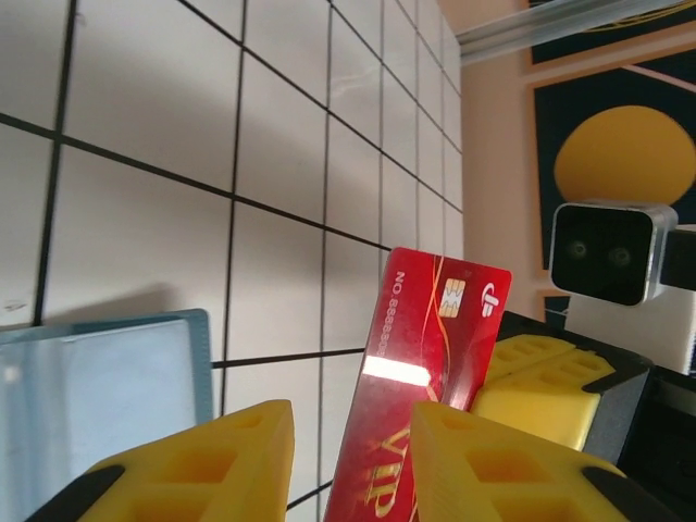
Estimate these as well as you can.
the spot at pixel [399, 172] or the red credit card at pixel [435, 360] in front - the red credit card at pixel [435, 360]
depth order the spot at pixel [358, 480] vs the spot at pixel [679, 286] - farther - the spot at pixel [679, 286]
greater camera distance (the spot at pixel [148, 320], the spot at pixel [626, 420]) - the spot at pixel [148, 320]
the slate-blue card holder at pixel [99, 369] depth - 175 millimeters
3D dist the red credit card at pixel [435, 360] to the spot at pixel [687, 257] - 124 millimeters
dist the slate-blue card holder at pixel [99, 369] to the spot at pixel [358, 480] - 121 millimeters
